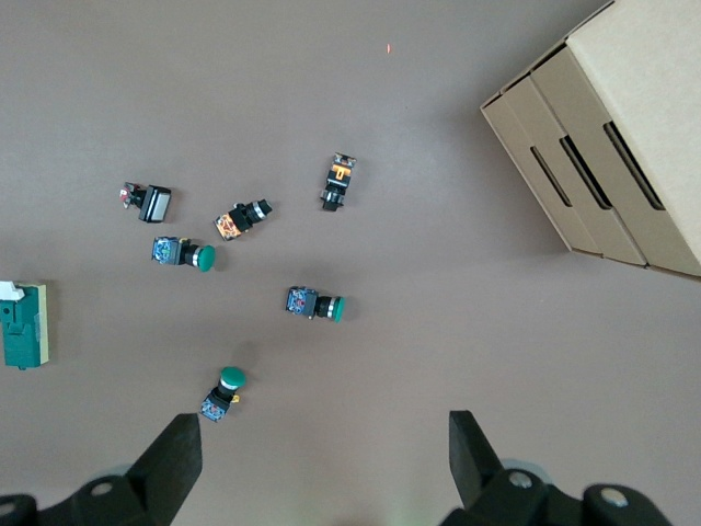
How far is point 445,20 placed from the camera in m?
0.564

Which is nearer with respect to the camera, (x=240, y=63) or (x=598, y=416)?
(x=240, y=63)

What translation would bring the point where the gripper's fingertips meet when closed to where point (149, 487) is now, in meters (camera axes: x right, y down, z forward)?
(-0.044, 0.001, -0.050)

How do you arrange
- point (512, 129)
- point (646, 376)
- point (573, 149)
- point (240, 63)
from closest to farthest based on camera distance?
point (573, 149) → point (512, 129) → point (240, 63) → point (646, 376)

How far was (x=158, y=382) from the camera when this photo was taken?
646 mm

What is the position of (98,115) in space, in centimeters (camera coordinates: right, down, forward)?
(-35.8, -20.9, 58.8)

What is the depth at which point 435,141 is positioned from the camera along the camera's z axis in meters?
0.588

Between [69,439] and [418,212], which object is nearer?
[418,212]

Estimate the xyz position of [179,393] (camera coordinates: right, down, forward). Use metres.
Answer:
(-0.268, 0.199, 0.649)

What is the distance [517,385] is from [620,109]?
1.420 ft

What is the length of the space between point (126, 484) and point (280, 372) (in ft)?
1.793

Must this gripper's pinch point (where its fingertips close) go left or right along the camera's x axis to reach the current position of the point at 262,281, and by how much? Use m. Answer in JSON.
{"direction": "left", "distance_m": 0.122}

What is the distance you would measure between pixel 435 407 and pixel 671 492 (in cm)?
40.1

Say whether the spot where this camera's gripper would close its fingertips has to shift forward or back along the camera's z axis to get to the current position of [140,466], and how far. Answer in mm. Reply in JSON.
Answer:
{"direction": "back", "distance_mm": 48}

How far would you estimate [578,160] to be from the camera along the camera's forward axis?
430 millimetres

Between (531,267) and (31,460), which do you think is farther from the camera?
(31,460)

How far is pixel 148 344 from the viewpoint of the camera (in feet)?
2.091

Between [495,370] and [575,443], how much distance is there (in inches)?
6.94

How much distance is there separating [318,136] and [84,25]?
349 mm

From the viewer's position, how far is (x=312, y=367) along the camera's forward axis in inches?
25.18

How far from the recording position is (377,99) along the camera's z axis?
58.0cm

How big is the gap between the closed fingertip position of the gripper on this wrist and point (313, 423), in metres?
0.526

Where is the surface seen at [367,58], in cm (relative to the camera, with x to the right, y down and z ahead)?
(1.9, -28.0, 57.3)

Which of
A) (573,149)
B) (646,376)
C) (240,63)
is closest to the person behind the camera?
(573,149)

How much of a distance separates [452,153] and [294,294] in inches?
11.66

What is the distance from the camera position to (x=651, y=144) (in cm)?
34.0

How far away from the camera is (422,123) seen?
1.917 feet
